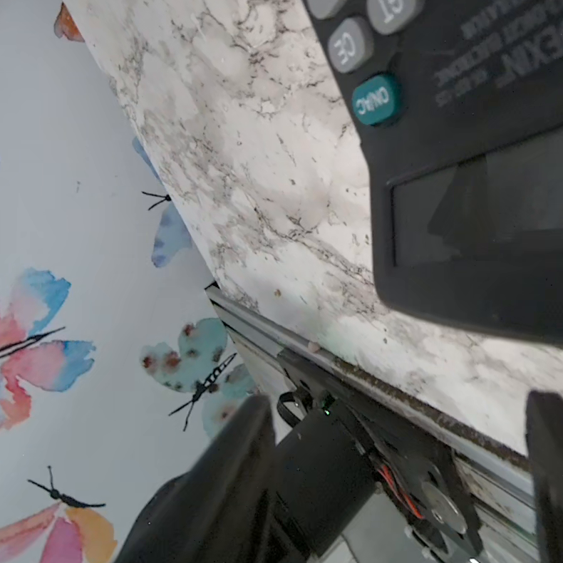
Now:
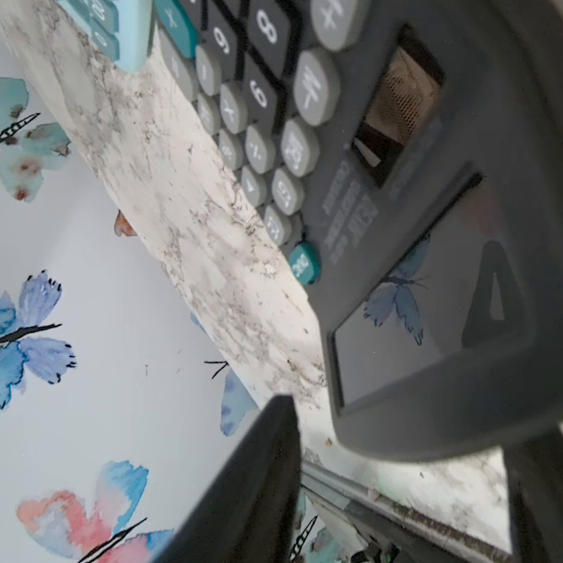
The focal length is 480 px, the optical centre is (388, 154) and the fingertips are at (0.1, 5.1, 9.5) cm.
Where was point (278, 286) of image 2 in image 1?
[272, 129]
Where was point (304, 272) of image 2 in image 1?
[376, 110]
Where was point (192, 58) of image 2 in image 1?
out of view
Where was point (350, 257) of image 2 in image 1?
[482, 99]
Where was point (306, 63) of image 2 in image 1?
out of view
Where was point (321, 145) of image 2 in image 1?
out of view
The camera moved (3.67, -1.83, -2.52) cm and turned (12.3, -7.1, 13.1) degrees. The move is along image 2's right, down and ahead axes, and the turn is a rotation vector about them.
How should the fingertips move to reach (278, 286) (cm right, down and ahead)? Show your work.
Same point in image 1: (272, 129)
Lens distortion: small
With the camera's turn undone = (272, 129) rotated by (-12.3, 7.1, -13.1) degrees = (341, 252)
Shift in x = 341 - 278 = 63 px
Pixels from centre = 341 - 388 = -47 px
Depth = (focal length · move right - pixels from centre · move ahead) / shift = (480 · 3.67 - (-47) · (-2.52)) / 63 = (1761.6 - 118.44) / 63 = 1643.16 / 63 = 26.1 cm
Right of the camera ≈ -6.0 cm
Down from the camera ≈ 6.7 cm
From the fingertips = (right, down, depth) - fingertips = (-6.0, 6.7, 26.1) - (0.1, 5.1, 9.5) = (-6.1, 1.6, 16.6) cm
Between the fingers? no
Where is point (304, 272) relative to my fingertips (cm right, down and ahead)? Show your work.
Same point in image 1: (376, 110)
Lens distortion: small
With the camera's turn undone = (376, 110) rotated by (-12.3, 7.1, -13.1) degrees = (438, 210)
Shift in x = 438 - 304 = 134 px
Pixels from centre = 438 - 388 = 50 px
Depth = (focal length · move right - pixels from centre · move ahead) / shift = (480 · 3.67 - 50 · (-2.52)) / 134 = (1761.6 - (-126)) / 134 = 1887.6 / 134 = 14.1 cm
Right of the camera ≈ -2.5 cm
Down from the camera ≈ 3.2 cm
From the fingertips = (right, down, depth) - fingertips = (-2.5, 3.2, 14.1) - (0.1, 5.1, 9.5) = (-2.6, -1.9, 4.6) cm
Between the fingers? no
